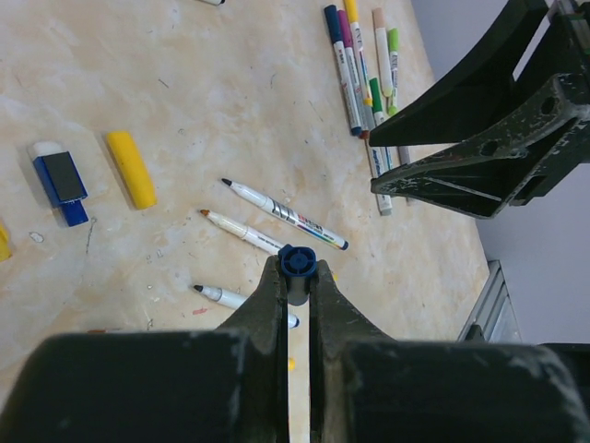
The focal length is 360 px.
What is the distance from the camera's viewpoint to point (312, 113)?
333 millimetres

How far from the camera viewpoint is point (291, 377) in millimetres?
74

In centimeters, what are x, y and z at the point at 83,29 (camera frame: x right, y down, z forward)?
(-11.6, -10.3, 19.1)

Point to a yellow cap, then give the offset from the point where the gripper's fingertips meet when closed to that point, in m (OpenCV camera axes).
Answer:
(131, 169), offset (-0.089, -0.047, 0.039)

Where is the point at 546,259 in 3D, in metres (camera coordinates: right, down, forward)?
(0.448, 0.068, 0.648)

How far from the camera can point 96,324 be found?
0.172 m

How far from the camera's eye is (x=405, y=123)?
0.243 m

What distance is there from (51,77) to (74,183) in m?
0.058

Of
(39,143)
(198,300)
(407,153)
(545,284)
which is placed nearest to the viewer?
(39,143)

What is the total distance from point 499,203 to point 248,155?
169 millimetres

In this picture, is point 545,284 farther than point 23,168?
Yes

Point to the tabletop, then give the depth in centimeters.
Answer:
[184,84], 23.3 centimeters

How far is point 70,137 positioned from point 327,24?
0.298 metres

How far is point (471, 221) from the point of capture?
624 millimetres

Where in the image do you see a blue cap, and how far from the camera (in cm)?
(299, 261), 12.5 cm

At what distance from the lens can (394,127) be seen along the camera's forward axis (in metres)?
0.247

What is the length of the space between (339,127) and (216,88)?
147 mm

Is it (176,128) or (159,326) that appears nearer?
(159,326)

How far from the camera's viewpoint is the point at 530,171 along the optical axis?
7.26 inches

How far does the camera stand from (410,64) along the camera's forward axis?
0.540 meters
